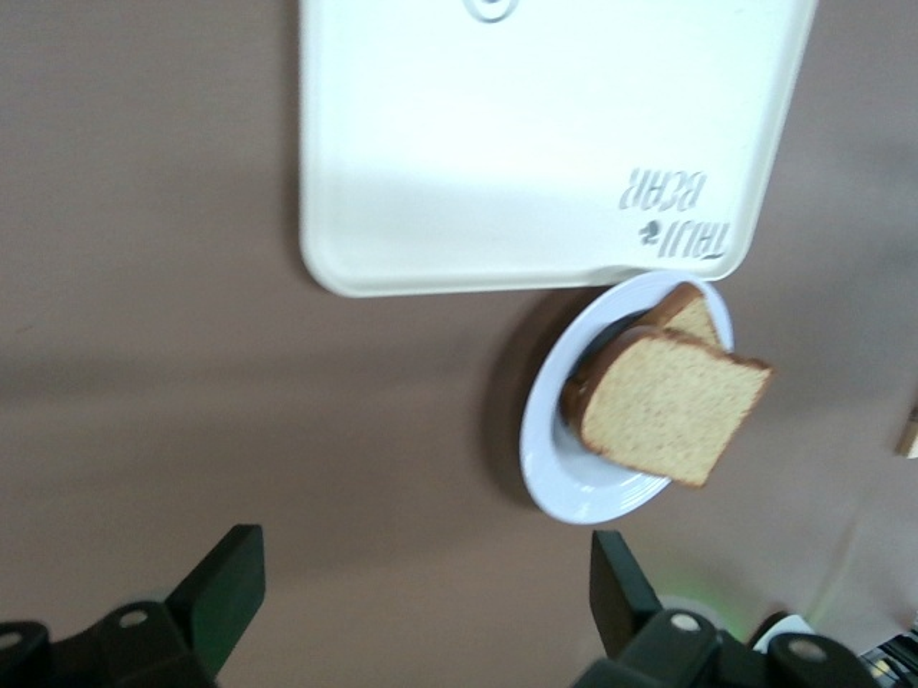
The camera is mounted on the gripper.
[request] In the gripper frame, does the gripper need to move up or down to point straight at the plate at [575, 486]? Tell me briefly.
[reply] Go down.
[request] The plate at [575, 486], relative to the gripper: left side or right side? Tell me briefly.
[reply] Right, I think.
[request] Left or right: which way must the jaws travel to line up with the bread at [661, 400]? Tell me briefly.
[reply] Right.
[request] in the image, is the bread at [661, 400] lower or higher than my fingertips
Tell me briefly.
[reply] In the image, the bread at [661, 400] appears higher than the fingertips.
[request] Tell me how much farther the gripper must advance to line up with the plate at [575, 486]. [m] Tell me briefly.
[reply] 0.285 m in the pointing direction.
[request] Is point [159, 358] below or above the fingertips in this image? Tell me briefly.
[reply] In the image, point [159, 358] is above the fingertips.
